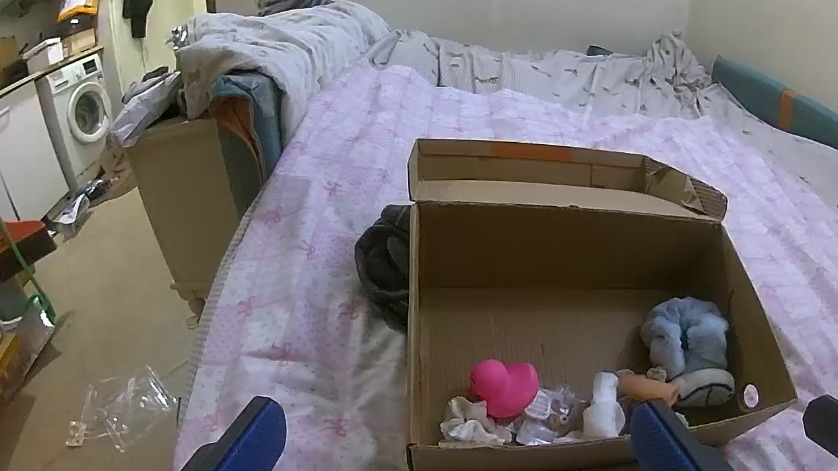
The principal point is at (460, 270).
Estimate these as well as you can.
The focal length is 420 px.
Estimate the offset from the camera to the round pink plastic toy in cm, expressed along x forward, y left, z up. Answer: (29.5, -3.4, -8.2)
